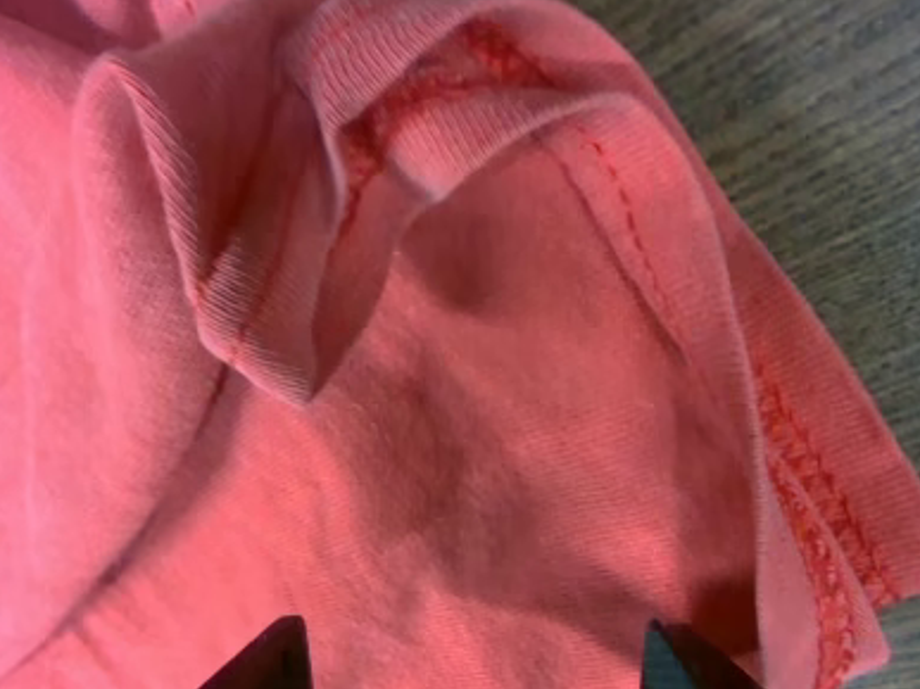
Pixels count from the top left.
<question>Find the gripper-frame vertical offset from the pointing axis to the red cloth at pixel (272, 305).</question>
<answer>up: 39 mm</answer>
<question>What's the along-axis gap between the gripper tips and the red cloth?</question>
<answer>around 17 mm</answer>
<question>What lateral offset do the fingertips have to make up to be aligned with the red cloth?</question>
<answer>left: 27 mm</answer>
